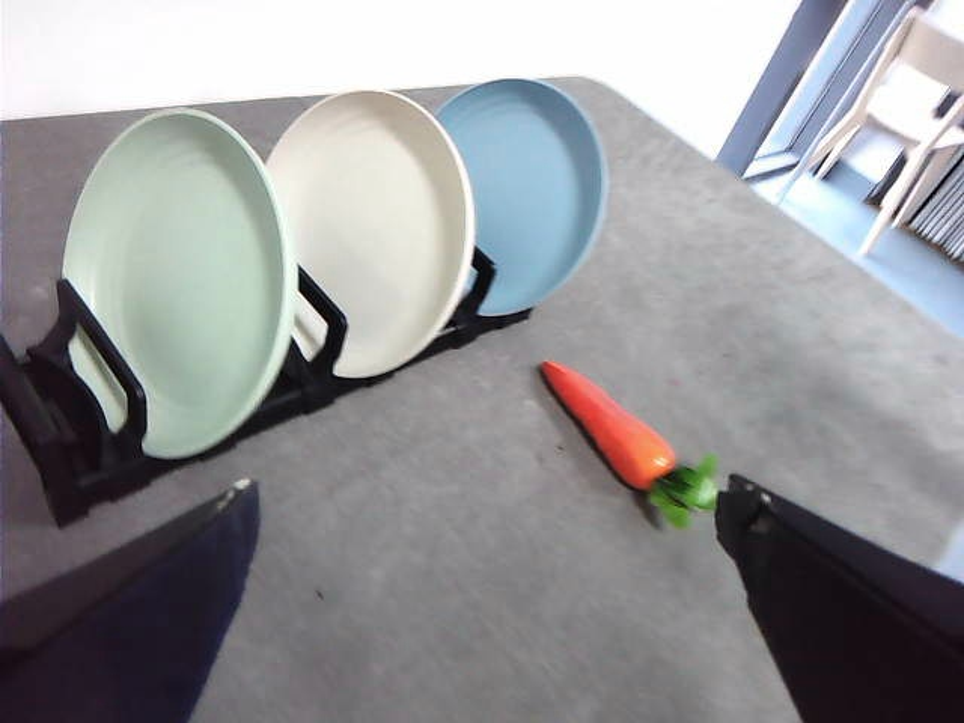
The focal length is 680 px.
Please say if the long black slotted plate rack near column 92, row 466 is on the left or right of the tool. left
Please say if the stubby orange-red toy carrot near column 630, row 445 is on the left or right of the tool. right
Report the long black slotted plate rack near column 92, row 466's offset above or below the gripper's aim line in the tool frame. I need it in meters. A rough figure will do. 0.13 down
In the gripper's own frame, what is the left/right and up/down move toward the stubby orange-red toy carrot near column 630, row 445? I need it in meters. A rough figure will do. 0.10 right, then 0.16 down
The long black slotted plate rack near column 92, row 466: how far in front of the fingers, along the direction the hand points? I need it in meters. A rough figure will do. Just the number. 0.25
